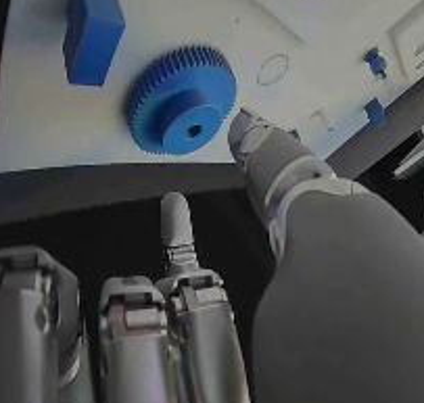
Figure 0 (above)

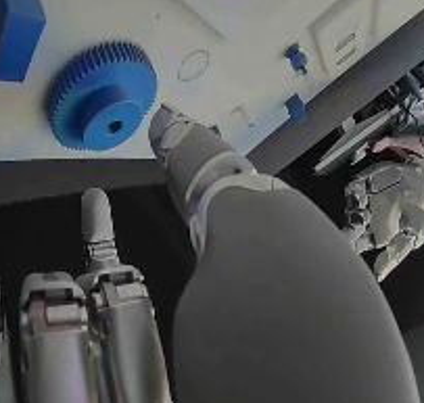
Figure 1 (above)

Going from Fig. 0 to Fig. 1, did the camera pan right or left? right
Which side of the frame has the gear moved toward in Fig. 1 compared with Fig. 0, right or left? left
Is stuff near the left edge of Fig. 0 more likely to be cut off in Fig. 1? yes
